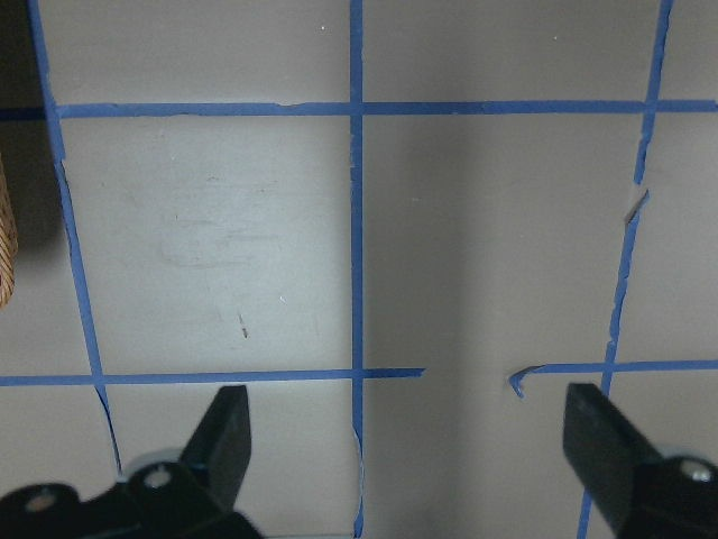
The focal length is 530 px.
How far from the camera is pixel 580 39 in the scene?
0.406 metres

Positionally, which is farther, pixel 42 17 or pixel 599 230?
pixel 599 230

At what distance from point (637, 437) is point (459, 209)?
0.344 m

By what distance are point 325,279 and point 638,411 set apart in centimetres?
33.7

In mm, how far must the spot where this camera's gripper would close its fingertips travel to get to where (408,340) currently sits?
327

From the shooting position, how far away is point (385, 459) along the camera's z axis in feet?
1.719

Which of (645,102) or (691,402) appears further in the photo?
(691,402)

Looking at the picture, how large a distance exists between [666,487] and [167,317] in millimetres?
439

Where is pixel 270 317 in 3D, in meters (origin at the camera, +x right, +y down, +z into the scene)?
(-0.087, 0.044, 0.471)

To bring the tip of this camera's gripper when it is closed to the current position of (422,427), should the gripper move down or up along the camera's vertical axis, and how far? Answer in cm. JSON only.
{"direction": "down", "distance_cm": 11.7}

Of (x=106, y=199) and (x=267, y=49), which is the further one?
(x=106, y=199)

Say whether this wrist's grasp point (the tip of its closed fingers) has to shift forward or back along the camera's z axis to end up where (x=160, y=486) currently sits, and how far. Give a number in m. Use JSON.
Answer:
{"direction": "back", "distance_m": 0.064}

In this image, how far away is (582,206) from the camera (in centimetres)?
44.9

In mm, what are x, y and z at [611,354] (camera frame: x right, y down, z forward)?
(230, 82, 496)

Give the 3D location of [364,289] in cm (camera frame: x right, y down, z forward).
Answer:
(-0.4, 1.9, 46.6)

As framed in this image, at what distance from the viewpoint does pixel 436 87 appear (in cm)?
41.4

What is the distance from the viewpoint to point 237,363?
48.4cm

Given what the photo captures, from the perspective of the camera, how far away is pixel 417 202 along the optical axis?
1.452 ft

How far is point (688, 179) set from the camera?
0.445m

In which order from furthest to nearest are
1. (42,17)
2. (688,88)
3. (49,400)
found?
(49,400)
(688,88)
(42,17)

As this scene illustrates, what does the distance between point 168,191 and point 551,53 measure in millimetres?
325

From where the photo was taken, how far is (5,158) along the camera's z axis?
41.8 cm

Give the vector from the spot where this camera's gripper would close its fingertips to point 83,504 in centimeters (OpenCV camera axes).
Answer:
(-6.5, 0.6, -6.0)

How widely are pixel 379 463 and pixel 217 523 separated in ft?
1.555

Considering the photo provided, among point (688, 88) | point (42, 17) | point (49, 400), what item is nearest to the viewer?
point (42, 17)

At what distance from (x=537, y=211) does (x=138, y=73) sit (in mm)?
340

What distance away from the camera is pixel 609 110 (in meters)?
0.424
